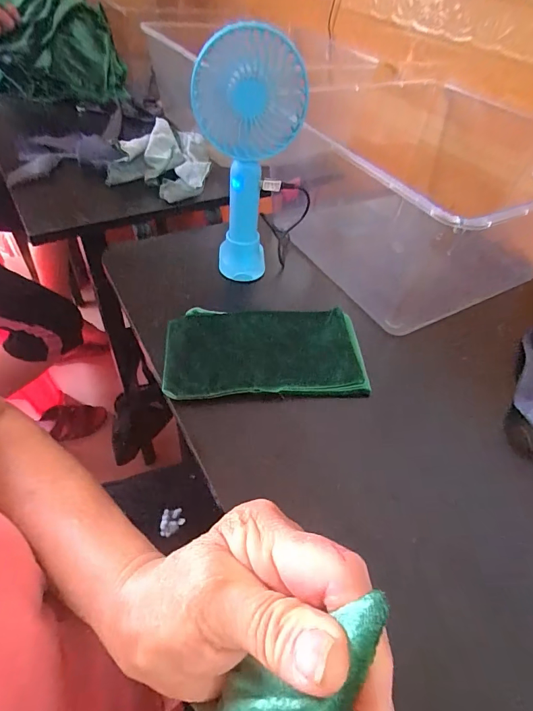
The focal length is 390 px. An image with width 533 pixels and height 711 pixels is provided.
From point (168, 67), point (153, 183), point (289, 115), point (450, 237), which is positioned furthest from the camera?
point (168, 67)

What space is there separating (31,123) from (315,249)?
708mm

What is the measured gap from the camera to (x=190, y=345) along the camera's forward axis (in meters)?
0.36

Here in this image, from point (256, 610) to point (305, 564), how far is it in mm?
24

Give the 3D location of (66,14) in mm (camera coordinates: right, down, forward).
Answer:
(-371, -633, 717)

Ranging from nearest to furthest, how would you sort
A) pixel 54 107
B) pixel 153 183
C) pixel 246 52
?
pixel 246 52 < pixel 153 183 < pixel 54 107

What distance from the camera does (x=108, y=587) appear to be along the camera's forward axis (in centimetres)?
18.7

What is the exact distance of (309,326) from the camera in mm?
384

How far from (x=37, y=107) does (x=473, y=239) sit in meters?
0.88

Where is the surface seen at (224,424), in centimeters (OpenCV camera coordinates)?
(-3.8, 6.2, 34.5)

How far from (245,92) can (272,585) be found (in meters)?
0.38

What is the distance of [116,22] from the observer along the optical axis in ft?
2.54

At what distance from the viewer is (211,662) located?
0.485ft

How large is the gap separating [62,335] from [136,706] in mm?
760

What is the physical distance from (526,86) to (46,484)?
2.139 ft

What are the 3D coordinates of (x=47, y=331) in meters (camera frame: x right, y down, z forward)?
(-0.474, -0.052, 0.836)

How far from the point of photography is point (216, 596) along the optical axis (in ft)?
0.48

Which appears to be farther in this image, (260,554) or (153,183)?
(153,183)

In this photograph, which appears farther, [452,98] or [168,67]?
[168,67]

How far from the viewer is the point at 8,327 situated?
80.8cm

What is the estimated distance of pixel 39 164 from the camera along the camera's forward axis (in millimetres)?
592

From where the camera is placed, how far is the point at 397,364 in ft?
1.24
